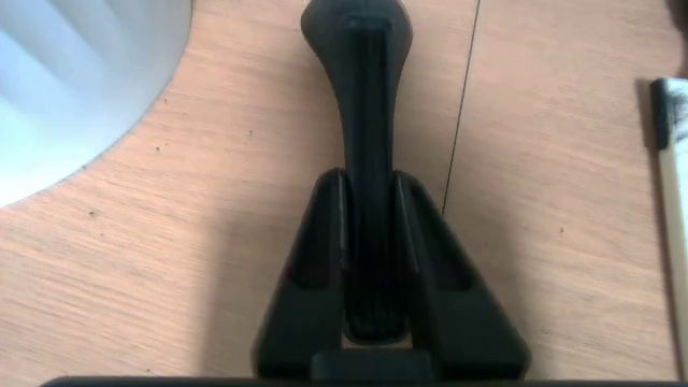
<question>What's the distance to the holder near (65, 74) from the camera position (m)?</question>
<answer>0.112 m.</answer>
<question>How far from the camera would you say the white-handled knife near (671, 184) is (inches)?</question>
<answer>6.0 in.</answer>
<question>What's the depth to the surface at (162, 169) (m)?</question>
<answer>0.158 m.</answer>
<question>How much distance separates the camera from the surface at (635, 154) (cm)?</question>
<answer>16.5 cm.</answer>
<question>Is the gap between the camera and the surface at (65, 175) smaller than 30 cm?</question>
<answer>Yes.</answer>
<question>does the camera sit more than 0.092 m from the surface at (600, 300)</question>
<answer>Yes.</answer>
